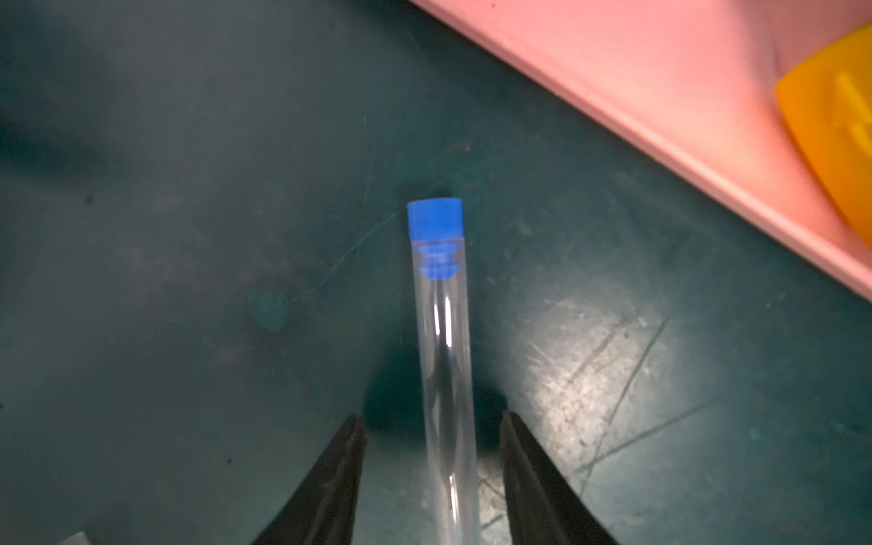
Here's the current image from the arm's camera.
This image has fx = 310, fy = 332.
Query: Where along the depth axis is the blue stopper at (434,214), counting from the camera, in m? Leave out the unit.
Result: 0.083
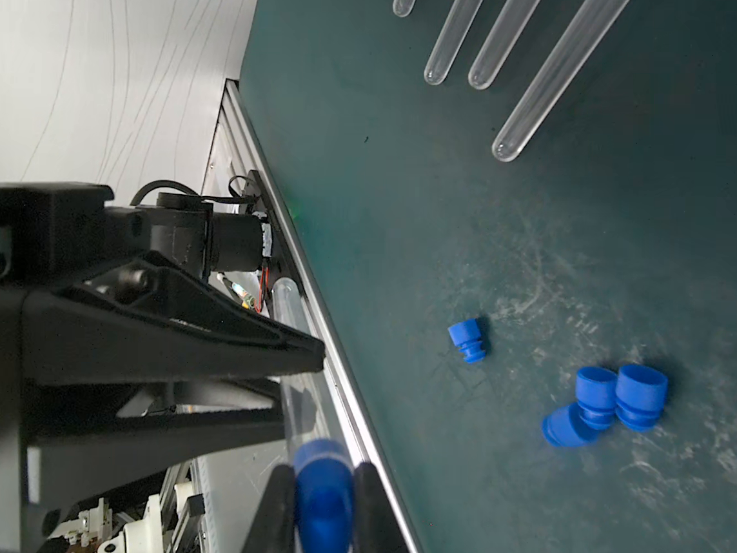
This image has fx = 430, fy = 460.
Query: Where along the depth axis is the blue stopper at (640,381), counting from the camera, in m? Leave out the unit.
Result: 0.161
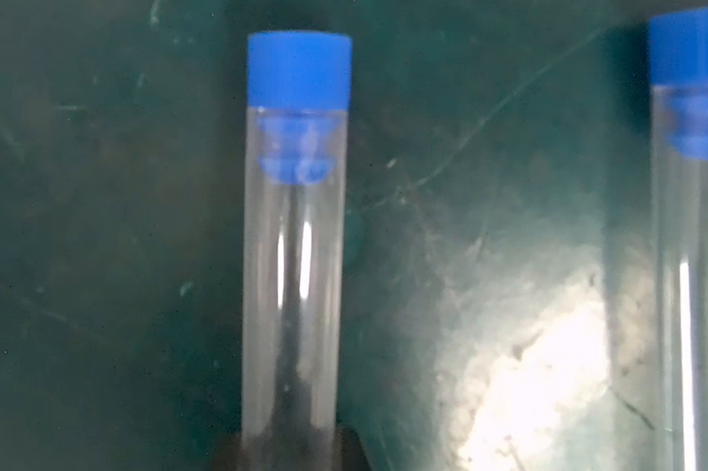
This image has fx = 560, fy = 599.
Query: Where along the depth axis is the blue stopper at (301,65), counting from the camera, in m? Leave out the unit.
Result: 0.077
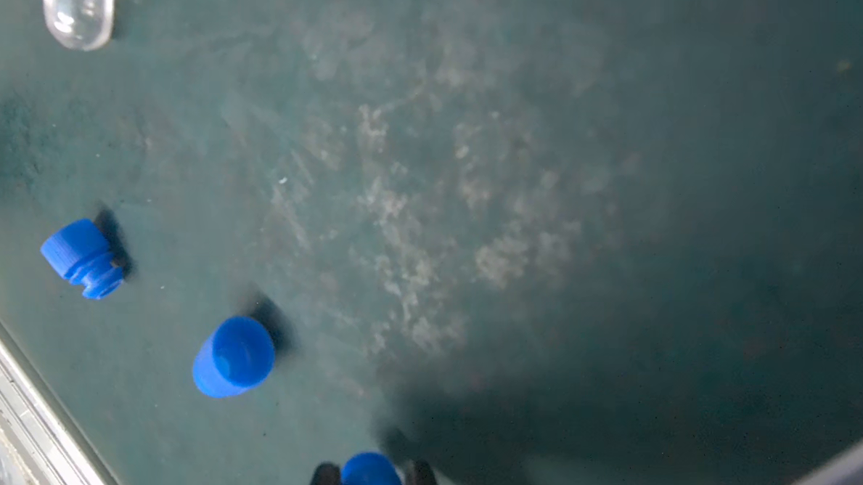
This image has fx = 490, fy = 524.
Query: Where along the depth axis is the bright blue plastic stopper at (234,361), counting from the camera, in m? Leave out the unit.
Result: 0.108
